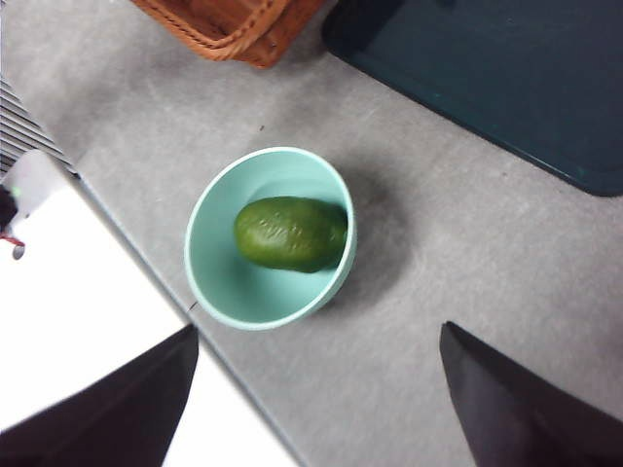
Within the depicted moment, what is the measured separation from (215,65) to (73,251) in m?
0.223

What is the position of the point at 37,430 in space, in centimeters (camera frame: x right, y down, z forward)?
(-4.7, 3.3, 7.3)

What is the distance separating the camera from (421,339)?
280mm

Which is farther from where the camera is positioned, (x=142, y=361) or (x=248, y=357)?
(x=248, y=357)

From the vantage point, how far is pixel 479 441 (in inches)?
3.93

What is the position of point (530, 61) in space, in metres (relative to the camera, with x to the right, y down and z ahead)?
(0.144, -0.117, 0.302)

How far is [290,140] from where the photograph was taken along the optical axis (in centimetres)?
36.4

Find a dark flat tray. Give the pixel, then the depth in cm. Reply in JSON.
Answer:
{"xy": [506, 79], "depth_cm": 30.5}

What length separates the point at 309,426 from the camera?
0.957ft

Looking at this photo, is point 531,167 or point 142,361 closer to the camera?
point 142,361

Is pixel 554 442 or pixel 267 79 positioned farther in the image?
pixel 267 79

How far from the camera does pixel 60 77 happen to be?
511 mm

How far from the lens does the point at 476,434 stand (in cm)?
10.1

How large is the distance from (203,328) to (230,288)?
0.194ft

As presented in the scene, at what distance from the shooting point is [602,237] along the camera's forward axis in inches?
10.19

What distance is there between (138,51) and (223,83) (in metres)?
0.131

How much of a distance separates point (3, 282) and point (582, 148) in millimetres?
522

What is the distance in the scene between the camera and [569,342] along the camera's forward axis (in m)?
0.250
